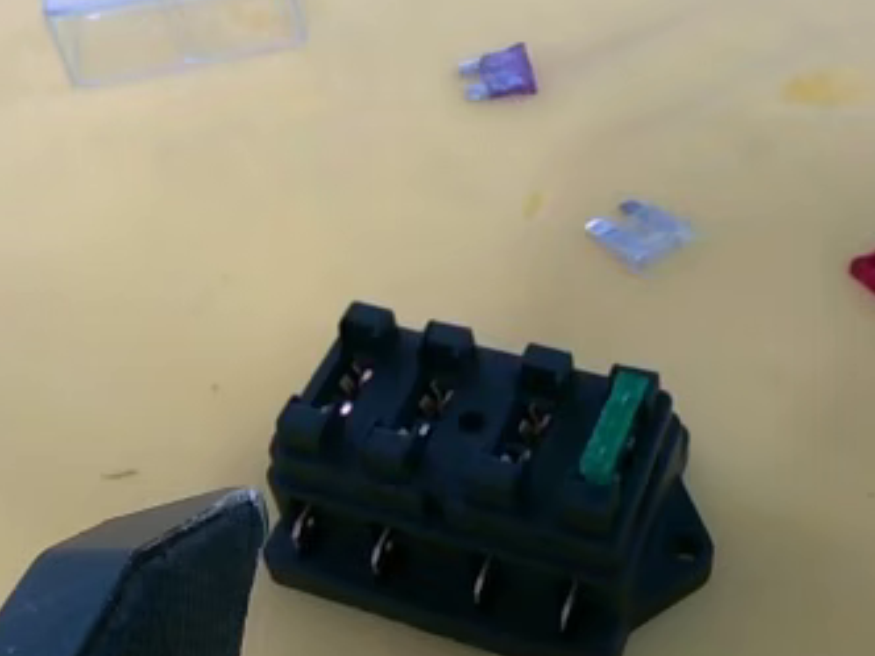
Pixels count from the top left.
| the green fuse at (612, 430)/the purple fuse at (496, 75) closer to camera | the green fuse |
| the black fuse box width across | 4.9 cm |
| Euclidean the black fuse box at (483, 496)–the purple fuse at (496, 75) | 15.6 cm |
